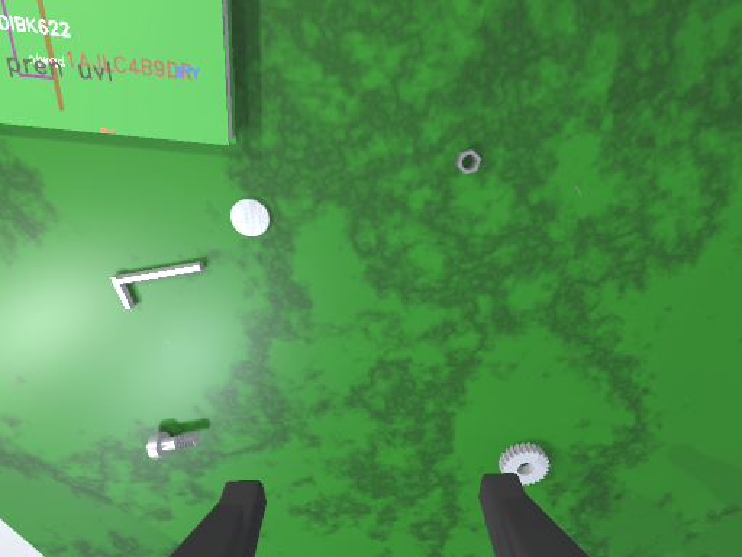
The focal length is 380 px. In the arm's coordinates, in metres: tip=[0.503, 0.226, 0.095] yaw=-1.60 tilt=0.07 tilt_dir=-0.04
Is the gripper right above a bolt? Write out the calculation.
Bolt: at (168, 441)
Spot straight below the gripper: (367, 289)
Offset right in the picture ≈ -0.125 m
Offset up in the picture ≈ -0.095 m
Picture right, in the arm's axes = (cos(yaw), sin(yaw)) = (cos(-1.60), sin(-1.60)) = (-0.029, -1.000)
Picture up, in the arm's axes = (-sin(yaw), cos(yaw)) = (1.000, -0.029)
Move = offset right × picture right + offset up × picture up = -0.125 × (-0.029, -1.000) + (-0.095) × (1.000, -0.029) = (-0.091, 0.128) m
Target = tip + move = (0.503, 0.226) + (-0.091, 0.128) = (0.412, 0.354) m
Distance to move = √((-0.091)² + 0.128²) = 0.157 m
Lined up (within 0.02 m)? 0.157 ≥ 0.02, so no
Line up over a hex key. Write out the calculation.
Hex key: at (149, 274)
Spot straight below the gripper: (367, 289)
Offset right in the picture ≈ -0.112 m
Offset up in the picture ≈ 0.014 m
Picture right, in the arm's axes = (cos(yaw), sin(yaw)) = (cos(-1.60), sin(-1.60)) = (-0.029, -1.000)
Picture up, in the arm's axes = (-sin(yaw), cos(yaw)) = (1.000, -0.029)
Move = offset right × picture right + offset up × picture up = -0.112 × (-0.029, -1.000) + 0.014 × (1.000, -0.029) = (0.017, 0.112) m
Target = tip + move = (0.503, 0.226) + (0.017, 0.112) = (0.520, 0.338) m
Distance to move = √(0.017² + 0.112²) = 0.113 m
Lined up to begin with (within 0.02 m)? 0.113 ≥ 0.02, so no
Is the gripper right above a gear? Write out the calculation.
Gear: at (525, 456)
Spot straight below the gripper: (367, 289)
Offset right in the picture ≈ 0.100 m
Offset up in the picture ≈ -0.119 m
Picture right, in the arm's axes = (cos(yaw), sin(yaw)) = (cos(-1.60), sin(-1.60)) = (-0.029, -1.000)
Picture up, in the arm's axes = (-sin(yaw), cos(yaw)) = (1.000, -0.029)
Move = offset right × picture right + offset up × picture up = 0.100 × (-0.029, -1.000) + (-0.119) × (1.000, -0.029) = (-0.122, -0.097) m
Target = tip + move = (0.503, 0.226) + (-0.122, -0.097) = (0.381, 0.129) m
Distance to move = √((-0.122)² + (-0.097)²) = 0.156 m
Lined up (within 0.02 m)? 0.156 ≥ 0.02, so no
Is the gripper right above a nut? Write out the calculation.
Nut: at (473, 167)
Spot straight below the gripper: (367, 289)
Offset right in the picture ≈ 0.051 m
Offset up in the picture ≈ 0.064 m
Picture right, in the arm's axes = (cos(yaw), sin(yaw)) = (cos(-1.60), sin(-1.60)) = (-0.029, -1.000)
Picture up, in the arm's axes = (-sin(yaw), cos(yaw)) = (1.000, -0.029)
Move = offset right × picture right + offset up × picture up = 0.051 × (-0.029, -1.000) + 0.064 × (1.000, -0.029) = (0.063, -0.053) m
Target = tip + move = (0.503, 0.226) + (0.063, -0.053) = (0.566, 0.173) m
Distance to move = √(0.063² + (-0.053)²) = 0.082 m
Lined up (within 0.02 m)? 0.082 ≥ 0.02, so no
